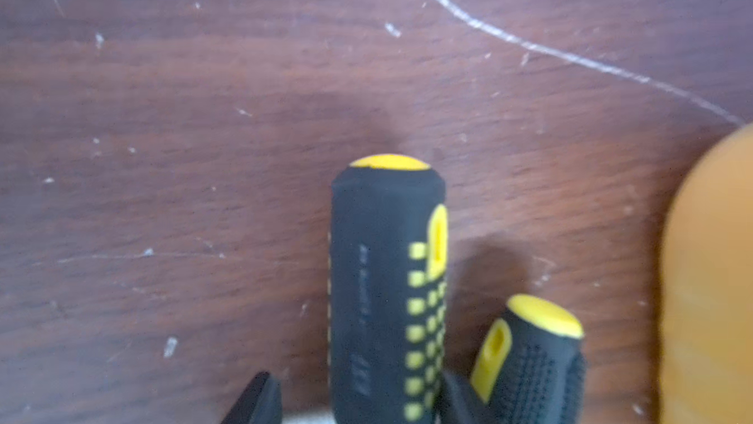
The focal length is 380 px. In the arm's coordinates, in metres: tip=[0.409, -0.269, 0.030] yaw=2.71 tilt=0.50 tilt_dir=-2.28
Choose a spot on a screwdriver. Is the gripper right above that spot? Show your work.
Screwdriver: at (385, 295)
Spot straight below the gripper: (355, 378)
Gap right in the image ≈ 0.004 m
Gap up in the image ≈ 0.024 m
Image right, in the arm's axes = (cos(yaw), sin(yaw)) = (cos(2.71), sin(2.71)) = (-0.908, 0.418)
Image up, in the arm's axes = (-sin(yaw), cos(yaw)) = (-0.418, -0.908)
Move = gap right × image right + gap up × image up = 0.004 × (-0.908, 0.418) + 0.024 × (-0.418, -0.908) = (-0.014, -0.020) m
Target = tip + move = (0.409, -0.269) + (-0.014, -0.020) = (0.395, -0.289) m
Distance to move = √((-0.014)² + (-0.020)²) = 0.024 m
Lined up (within 0.02 m)? 0.024 ≥ 0.02, so no
